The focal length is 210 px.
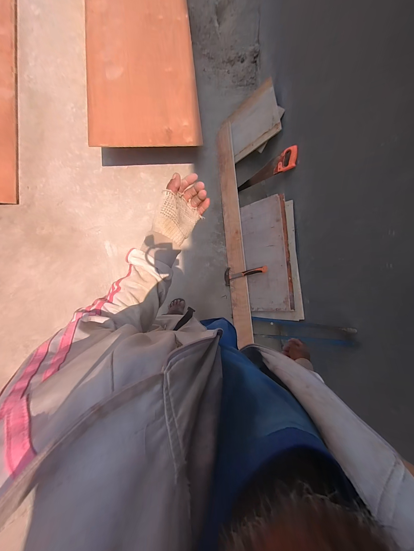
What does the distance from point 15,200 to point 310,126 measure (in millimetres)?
1953

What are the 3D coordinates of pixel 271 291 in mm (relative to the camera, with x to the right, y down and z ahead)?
(400, 101, 1289)

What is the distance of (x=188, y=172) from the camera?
154.6 cm

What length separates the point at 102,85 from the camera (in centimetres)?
135.0

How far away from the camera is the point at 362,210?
0.84 meters

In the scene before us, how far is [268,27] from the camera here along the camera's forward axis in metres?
1.48

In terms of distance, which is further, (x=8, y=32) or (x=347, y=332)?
(x=8, y=32)

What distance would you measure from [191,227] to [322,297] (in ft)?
2.95

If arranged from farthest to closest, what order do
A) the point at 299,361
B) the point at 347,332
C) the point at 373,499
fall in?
the point at 347,332
the point at 299,361
the point at 373,499

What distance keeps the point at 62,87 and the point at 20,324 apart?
1.81m

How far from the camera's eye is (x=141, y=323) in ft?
1.24

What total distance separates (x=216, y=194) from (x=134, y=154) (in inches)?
26.95

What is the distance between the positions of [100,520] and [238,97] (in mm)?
2227

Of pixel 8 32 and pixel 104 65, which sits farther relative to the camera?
pixel 8 32

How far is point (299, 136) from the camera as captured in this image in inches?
46.90

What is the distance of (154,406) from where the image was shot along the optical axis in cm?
13.3

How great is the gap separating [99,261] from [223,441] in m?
1.49

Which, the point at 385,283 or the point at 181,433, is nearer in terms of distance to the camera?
the point at 181,433

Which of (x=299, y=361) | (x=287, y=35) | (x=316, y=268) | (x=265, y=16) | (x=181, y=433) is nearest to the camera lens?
(x=181, y=433)

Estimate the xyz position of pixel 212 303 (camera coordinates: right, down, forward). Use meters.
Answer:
(0.037, 0.198, 1.453)

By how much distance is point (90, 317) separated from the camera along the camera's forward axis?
31.5cm

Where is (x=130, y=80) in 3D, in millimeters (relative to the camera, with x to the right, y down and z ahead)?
(-516, -1321, 1395)

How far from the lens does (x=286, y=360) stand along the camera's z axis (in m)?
0.31
